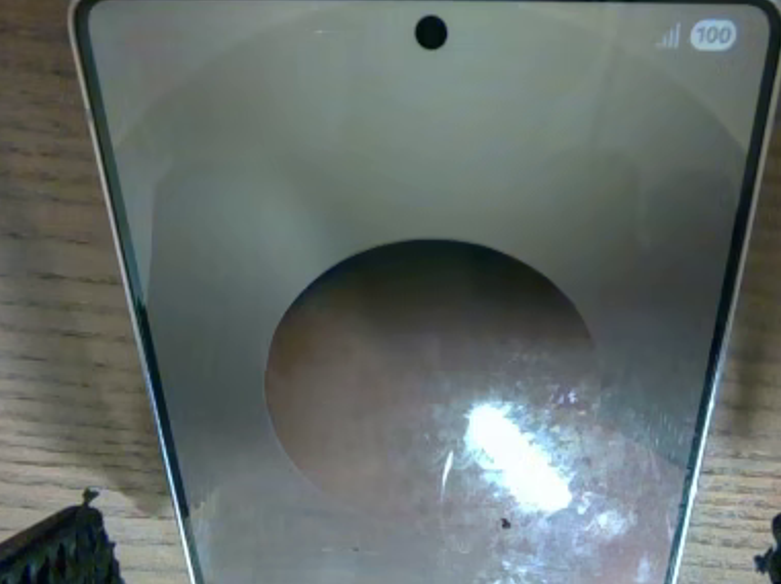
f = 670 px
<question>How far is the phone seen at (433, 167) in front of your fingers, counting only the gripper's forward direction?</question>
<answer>approx. 0.8 centimeters</answer>
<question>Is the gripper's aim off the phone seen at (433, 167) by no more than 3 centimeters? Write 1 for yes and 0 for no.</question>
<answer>0</answer>
